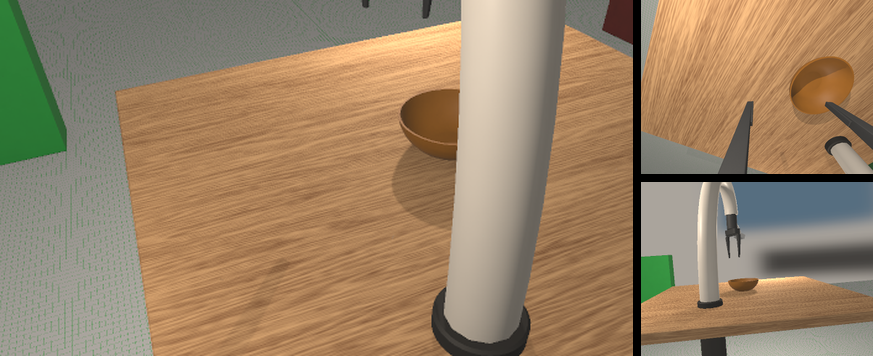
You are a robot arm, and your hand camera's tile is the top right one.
### Give the depth of the point at (738, 1) relative to the camera. (in cm) Tell me briefly.
Around 21.1 cm.

### what is distance between the point at (738, 1) and the bowl near (821, 84)
(in cm) Tell me briefly.
About 29.0 cm apart.

### Which is more close to camera, the bowl near (821, 84) or the point at (720, 134)? Tell me briefly.
That's the bowl near (821, 84).

### Depth to the point at (795, 15), please. (in cm) Tell me briefly.
22.4 cm or so.

### What's the depth of the point at (765, 107) in this frame? (in cm) Tell me briefly.
Somewhere near 32.0 cm.

### What's the range from the camera to the point at (662, 107)? (in cm) Tell me briefly.
About 30.7 cm from the camera.

